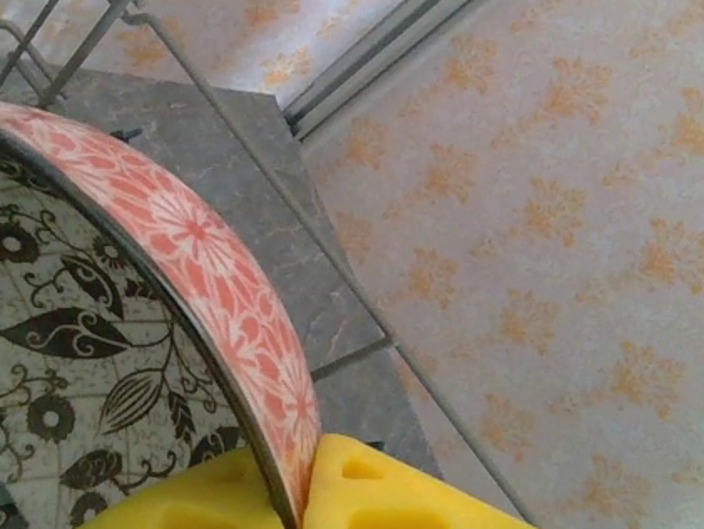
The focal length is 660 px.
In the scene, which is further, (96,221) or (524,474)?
(524,474)

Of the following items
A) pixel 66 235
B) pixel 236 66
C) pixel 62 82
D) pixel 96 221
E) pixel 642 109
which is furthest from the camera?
pixel 236 66

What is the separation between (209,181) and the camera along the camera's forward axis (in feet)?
1.613

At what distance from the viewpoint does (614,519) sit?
20.78 inches

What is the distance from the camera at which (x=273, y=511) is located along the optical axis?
0.072 metres

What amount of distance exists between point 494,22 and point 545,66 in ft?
0.196

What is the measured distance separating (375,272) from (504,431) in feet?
0.597

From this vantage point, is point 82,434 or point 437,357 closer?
point 82,434

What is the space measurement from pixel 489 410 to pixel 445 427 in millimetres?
46

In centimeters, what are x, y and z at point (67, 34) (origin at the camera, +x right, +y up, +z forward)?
(-18.9, 15.3, 41.3)

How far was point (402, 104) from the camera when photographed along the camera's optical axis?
599 millimetres

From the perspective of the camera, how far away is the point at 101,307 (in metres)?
0.133

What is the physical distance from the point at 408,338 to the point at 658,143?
26.9 cm

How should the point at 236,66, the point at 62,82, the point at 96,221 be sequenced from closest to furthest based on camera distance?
the point at 96,221 < the point at 62,82 < the point at 236,66

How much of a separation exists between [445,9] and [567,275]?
0.239 m

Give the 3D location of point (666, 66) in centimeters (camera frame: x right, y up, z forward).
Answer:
(22.3, 14.1, 47.1)

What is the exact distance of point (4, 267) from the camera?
0.127 metres

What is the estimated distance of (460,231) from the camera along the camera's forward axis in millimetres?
580

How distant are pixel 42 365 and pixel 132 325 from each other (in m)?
0.025

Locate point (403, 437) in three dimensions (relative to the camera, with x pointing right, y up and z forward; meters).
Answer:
(0.040, -0.135, 0.525)

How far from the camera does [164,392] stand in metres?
0.134

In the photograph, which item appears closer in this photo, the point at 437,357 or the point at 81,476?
the point at 81,476

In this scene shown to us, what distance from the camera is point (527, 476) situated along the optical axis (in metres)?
0.567
